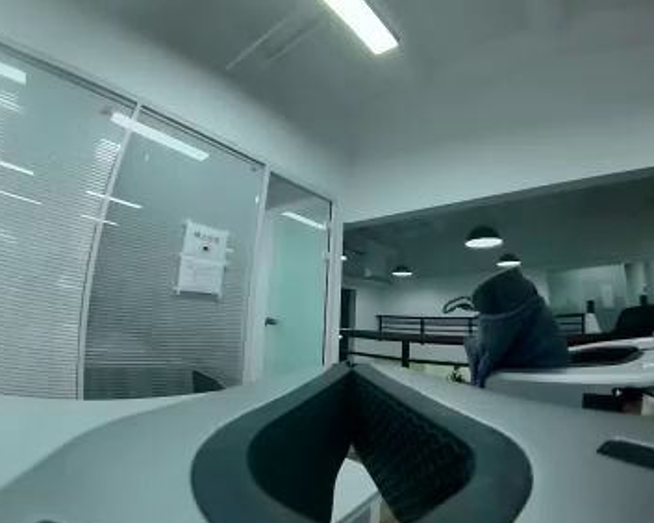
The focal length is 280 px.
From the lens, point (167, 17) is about 63 inches away.
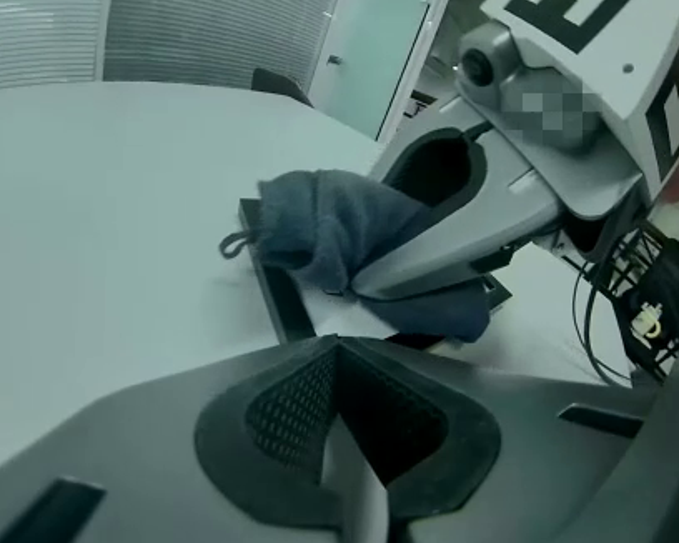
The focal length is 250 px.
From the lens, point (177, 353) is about 4 inches away.
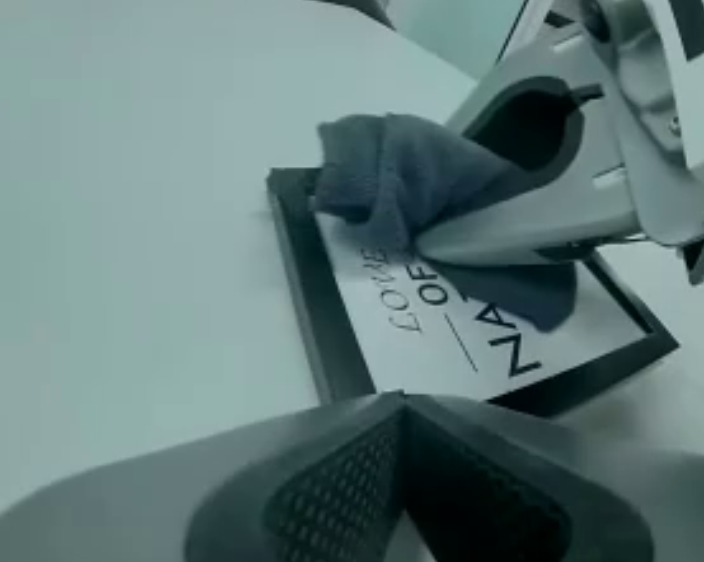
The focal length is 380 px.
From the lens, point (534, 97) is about 5 inches away.
